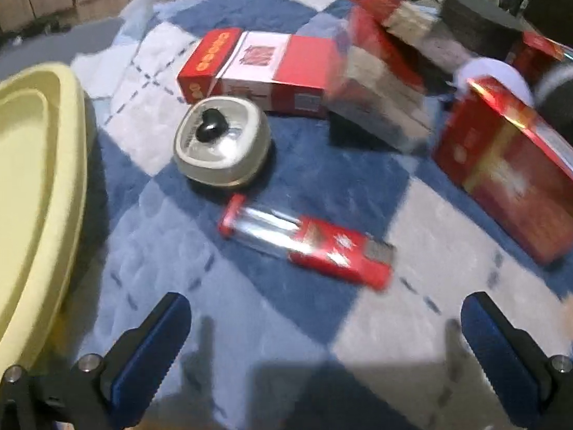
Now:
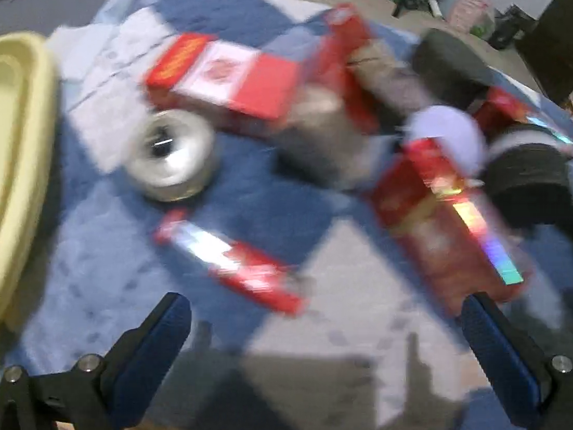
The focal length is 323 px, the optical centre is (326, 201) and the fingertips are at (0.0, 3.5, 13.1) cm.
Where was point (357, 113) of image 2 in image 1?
[403, 76]
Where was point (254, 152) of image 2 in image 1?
[306, 128]
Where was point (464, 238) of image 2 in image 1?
[545, 169]
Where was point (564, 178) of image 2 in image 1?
out of view
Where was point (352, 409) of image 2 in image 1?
[461, 382]
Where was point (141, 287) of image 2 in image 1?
[205, 286]
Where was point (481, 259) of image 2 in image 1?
[568, 186]
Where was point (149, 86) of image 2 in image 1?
[186, 83]
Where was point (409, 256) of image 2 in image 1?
[486, 208]
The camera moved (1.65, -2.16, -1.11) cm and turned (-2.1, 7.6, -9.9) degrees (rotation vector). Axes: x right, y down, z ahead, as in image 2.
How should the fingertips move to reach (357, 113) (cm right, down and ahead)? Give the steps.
In image 1: (403, 76)
Lens distortion: too large to triangulate
Depth ≈ 19.3 cm
Right of the camera ≈ 2.0 cm
Down from the camera ≈ -5.4 cm
From the fingertips = (right, down, depth) − fingertips = (2.0, -5.4, 19.3) − (0.0, 3.5, 13.1) = (2.0, -8.9, 6.2) cm
Would closing now pinch that exact spot? no
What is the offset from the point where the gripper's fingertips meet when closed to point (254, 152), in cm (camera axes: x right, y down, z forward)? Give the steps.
In image 1: (306, 128)
Lens distortion: small
Without the rotation = (306, 128) rotated by (2.1, -7.6, 9.9) degrees = (277, 108)
Parallax in y = 108 − 152 = -44 px
Pixels from centre = 108 − 201 = -93 px
Depth = (focal length × move down − pixels from centre × move ahead) ÷ parallax = (323 × (-2.16) − (-93) × (-1.11)) ÷ (-44) = (-697.68 − 103.23) ÷ (-44) = -800.91 ÷ (-44) = 18.2 cm
Right of the camera = (x − centre x) × depth ÷ focal length = (254 − 326) × 18.2 ÷ 323 = -4.1 cm
Down from the camera = (y − centre y) × depth ÷ focal length = (152 − 201) × 18.2 ÷ 323 = -2.8 cm
From the fingertips = (right, down, depth) − fingertips = (-4.1, -2.8, 18.2) − (0.0, 3.5, 13.1) = (-4.1, -6.3, 5.1) cm
Would closing now pinch that exact spot? no
